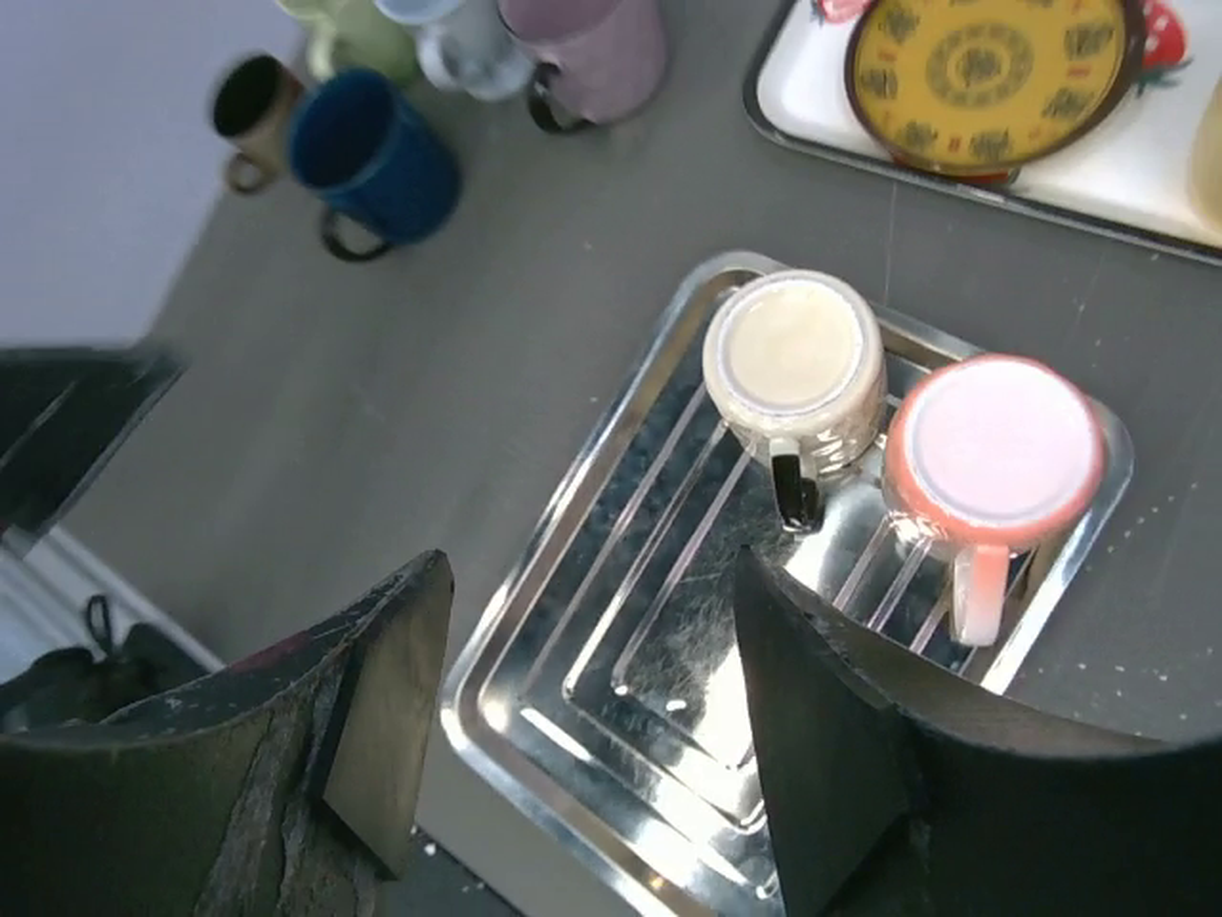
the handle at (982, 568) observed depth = 31.6 cm
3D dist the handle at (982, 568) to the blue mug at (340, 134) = 48.4 cm
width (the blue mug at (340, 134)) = 9.1 cm
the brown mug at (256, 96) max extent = 10.1 cm
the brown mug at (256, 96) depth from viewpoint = 53.0 cm
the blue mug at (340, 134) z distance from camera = 51.7 cm
